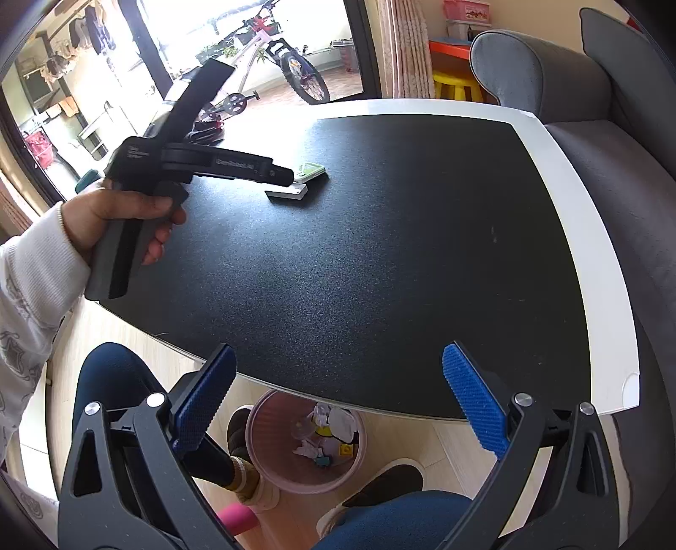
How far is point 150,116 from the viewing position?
1954 mm

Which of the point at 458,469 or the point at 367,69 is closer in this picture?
the point at 458,469

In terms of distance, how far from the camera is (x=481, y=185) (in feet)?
0.836

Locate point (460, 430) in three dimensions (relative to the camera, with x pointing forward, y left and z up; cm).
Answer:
(47.4, -28.4, -35.9)

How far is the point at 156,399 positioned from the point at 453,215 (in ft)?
0.883

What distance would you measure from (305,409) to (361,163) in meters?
0.518

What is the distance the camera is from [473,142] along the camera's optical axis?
0.306 meters

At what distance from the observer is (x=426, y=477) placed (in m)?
0.426

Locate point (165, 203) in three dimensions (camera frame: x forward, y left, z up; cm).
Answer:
(16.0, 13.0, 5.4)

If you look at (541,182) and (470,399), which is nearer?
(470,399)

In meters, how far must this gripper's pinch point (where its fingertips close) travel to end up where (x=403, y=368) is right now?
0.071

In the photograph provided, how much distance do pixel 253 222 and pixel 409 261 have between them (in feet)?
0.623

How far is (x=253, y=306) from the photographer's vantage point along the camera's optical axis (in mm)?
231

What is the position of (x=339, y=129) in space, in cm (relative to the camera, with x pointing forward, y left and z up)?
(39.3, -0.2, 24.5)

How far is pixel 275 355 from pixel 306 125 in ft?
1.368

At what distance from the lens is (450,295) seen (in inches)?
7.70

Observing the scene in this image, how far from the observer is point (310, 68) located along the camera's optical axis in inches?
52.33

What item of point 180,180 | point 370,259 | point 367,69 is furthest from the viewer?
point 367,69

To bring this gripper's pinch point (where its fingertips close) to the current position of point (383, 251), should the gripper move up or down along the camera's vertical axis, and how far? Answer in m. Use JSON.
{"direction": "up", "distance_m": 0.057}

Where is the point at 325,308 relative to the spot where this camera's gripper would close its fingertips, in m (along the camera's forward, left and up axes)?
(0.086, 0.011, 0.009)

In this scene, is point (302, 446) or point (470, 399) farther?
point (302, 446)

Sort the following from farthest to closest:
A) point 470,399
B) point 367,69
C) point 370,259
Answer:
point 367,69 → point 370,259 → point 470,399

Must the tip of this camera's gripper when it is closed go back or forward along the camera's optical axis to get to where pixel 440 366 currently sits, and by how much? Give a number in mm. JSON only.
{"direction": "forward", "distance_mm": 39}

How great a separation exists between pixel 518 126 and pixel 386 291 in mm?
406

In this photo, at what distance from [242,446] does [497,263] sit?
62.5 cm

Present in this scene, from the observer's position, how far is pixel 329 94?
1692 millimetres

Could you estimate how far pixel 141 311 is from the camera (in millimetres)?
265
